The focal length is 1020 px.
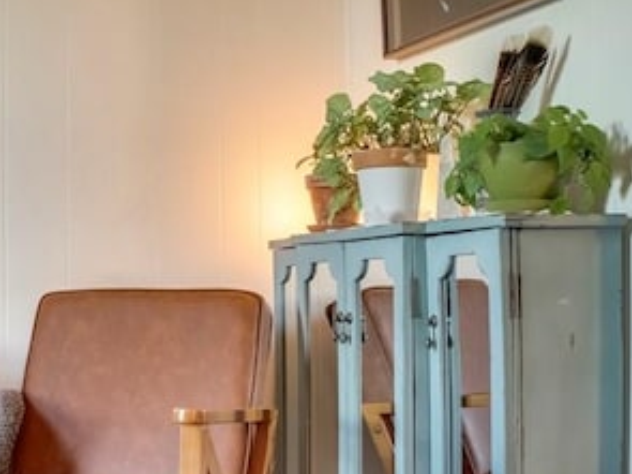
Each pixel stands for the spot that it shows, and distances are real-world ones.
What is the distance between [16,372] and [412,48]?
1337 millimetres

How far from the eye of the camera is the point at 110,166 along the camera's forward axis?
272 cm

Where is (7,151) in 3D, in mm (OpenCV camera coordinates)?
(-812, -226, 2613)

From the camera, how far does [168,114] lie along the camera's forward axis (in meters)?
2.80

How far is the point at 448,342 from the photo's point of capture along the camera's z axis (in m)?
2.03

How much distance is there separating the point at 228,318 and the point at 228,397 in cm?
19

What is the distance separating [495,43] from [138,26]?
0.98 metres

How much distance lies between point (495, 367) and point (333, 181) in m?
0.81

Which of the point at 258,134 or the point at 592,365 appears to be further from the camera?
the point at 258,134

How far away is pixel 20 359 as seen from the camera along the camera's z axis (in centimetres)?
262

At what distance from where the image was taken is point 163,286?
2777 mm

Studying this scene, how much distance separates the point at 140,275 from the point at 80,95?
52cm

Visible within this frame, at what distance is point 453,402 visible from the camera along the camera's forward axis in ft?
6.63

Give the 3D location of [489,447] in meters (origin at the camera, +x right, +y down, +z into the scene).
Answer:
(0.31, 0.39, 1.92)

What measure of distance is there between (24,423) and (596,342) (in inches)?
51.8

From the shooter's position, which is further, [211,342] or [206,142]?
[206,142]

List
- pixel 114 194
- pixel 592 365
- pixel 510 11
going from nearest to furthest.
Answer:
pixel 592 365 → pixel 510 11 → pixel 114 194

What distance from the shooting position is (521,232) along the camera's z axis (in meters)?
1.88

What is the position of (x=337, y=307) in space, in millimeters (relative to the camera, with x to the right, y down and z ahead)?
(46, 161, 2342)

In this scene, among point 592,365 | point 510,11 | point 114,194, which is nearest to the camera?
point 592,365

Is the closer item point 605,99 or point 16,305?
point 605,99

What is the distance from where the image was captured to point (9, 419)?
230 centimetres

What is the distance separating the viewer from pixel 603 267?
1963 millimetres
